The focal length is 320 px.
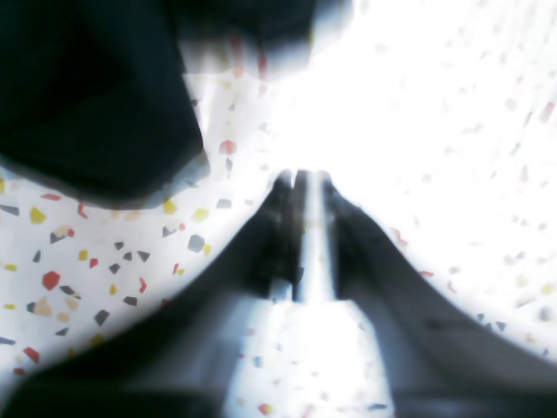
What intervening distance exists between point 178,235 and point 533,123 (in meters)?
0.316

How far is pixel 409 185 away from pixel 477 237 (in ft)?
0.252

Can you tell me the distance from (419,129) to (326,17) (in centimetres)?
11.9

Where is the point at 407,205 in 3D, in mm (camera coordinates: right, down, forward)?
(109, -3, 260)

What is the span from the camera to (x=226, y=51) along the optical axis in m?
0.257

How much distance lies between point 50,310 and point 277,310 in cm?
17.6

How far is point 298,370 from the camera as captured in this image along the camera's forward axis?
266 millimetres

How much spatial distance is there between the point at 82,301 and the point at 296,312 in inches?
6.64

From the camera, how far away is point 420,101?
25.6cm

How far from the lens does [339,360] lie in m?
0.266

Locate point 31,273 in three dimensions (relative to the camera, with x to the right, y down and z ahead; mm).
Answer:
(-190, 50, 264)

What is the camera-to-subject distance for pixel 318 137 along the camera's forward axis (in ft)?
0.848

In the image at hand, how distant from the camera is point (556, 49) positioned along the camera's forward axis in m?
0.251

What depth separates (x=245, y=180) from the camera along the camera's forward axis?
0.261 metres

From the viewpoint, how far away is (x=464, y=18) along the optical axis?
0.251 metres

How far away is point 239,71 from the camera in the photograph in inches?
10.11

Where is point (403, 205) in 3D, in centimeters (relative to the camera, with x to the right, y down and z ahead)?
(10.6, -0.3, 26.0)

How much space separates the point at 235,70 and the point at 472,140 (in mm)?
206
